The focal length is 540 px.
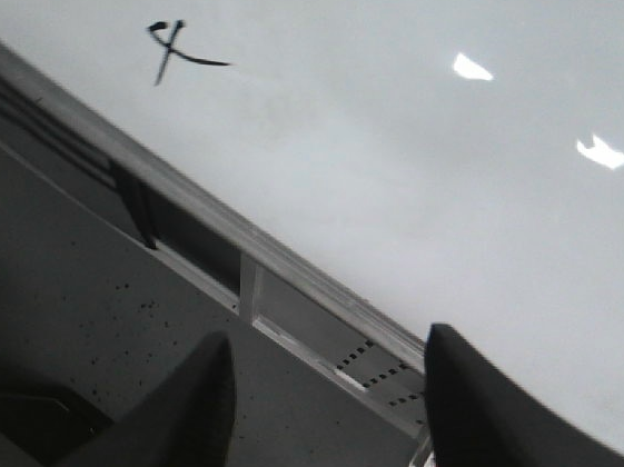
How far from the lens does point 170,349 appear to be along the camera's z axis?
44.60 inches

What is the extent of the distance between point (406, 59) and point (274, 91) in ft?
0.249

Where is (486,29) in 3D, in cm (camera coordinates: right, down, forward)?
(8.1, -9.4, 24.8)

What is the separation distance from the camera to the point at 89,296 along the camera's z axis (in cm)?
115.9

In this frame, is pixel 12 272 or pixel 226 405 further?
pixel 12 272

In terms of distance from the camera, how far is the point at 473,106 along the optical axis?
26.3 centimetres

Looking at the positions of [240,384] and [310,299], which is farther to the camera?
[240,384]

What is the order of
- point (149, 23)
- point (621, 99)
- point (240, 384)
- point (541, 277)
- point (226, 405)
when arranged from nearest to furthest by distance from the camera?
point (226, 405) < point (621, 99) < point (541, 277) < point (149, 23) < point (240, 384)

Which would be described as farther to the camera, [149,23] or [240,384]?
[240,384]

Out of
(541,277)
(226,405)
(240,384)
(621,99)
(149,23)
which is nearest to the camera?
(226,405)

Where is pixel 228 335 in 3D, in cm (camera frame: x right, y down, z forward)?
(-17.4, 21.2, 115.1)

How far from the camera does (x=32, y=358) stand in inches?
43.64

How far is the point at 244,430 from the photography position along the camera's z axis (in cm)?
108.2

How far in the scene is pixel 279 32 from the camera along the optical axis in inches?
11.31

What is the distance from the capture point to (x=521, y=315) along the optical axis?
29.3 cm

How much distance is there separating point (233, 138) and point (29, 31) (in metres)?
0.148

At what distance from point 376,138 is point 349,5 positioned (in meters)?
0.068

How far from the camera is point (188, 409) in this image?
0.272 ft

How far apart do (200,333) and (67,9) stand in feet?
2.919

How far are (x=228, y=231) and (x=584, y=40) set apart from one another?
0.716 feet

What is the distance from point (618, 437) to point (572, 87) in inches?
7.66

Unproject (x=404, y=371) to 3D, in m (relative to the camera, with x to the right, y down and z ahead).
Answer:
(0.092, 0.138, 0.544)

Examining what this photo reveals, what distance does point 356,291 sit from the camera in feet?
1.078
